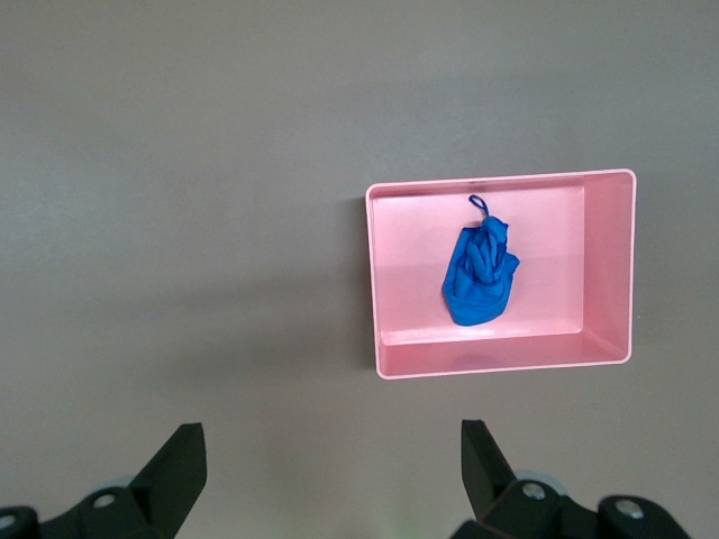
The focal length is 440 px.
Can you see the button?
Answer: No
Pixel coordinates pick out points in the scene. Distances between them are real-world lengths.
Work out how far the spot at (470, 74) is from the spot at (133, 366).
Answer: 24.9 inches
